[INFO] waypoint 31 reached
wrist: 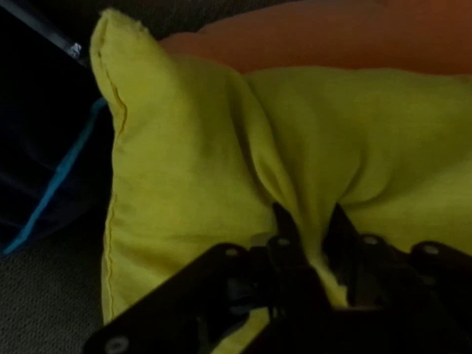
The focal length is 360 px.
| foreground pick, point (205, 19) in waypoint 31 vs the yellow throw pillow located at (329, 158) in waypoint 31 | The yellow throw pillow located at (329, 158) in waypoint 31. |
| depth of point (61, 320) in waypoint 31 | 11.9 in. |
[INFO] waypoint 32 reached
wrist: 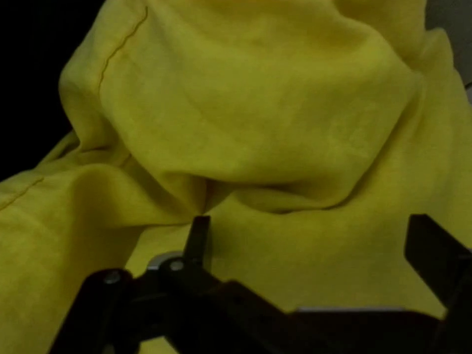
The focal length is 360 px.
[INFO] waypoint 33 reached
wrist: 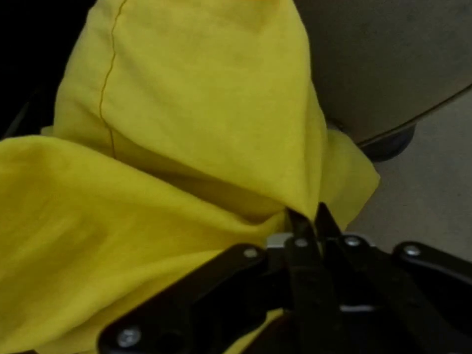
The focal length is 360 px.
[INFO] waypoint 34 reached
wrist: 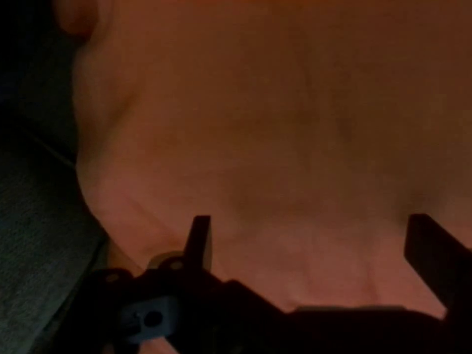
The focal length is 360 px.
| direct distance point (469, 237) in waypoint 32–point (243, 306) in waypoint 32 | 7.1 in. |
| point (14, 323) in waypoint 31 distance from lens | 11.0 in. |
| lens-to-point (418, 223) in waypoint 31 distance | 6.5 in. |
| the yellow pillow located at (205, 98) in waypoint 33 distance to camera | 7.0 in. |
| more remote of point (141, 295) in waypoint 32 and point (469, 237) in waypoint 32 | Point (469, 237) in waypoint 32. |
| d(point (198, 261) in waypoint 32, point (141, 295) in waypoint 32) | 0.8 in. |
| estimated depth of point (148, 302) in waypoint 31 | 3.8 in. |
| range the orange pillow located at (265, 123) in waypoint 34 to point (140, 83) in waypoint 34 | 2.4 in. |
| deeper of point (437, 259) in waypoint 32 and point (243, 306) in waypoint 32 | Point (437, 259) in waypoint 32. |
